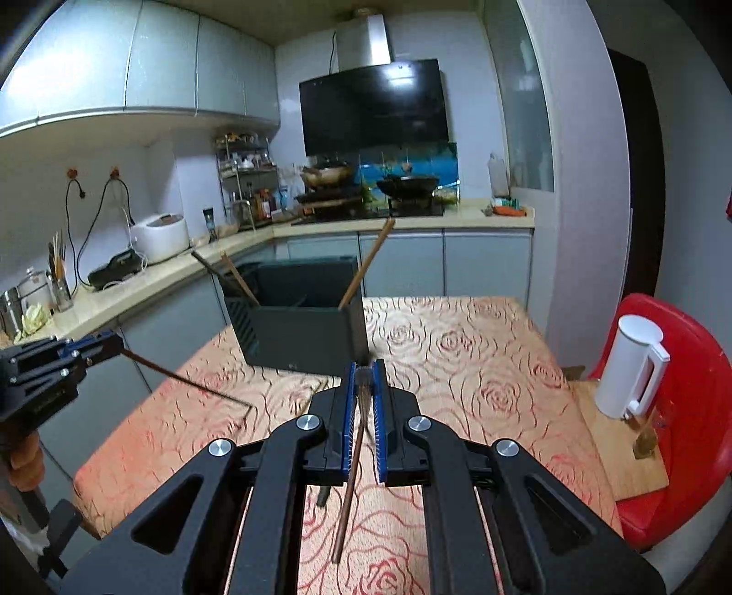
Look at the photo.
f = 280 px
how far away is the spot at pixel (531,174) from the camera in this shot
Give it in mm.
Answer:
941 mm, roughly.
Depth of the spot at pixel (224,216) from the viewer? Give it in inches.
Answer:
Depth: 56.7 in.
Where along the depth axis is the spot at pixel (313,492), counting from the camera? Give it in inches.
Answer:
It's about 9.0 in away.
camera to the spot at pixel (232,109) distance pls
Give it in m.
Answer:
1.142 m.
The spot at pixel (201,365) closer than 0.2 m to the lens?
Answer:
No
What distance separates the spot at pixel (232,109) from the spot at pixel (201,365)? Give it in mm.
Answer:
Roughly 1402 mm in a straight line.
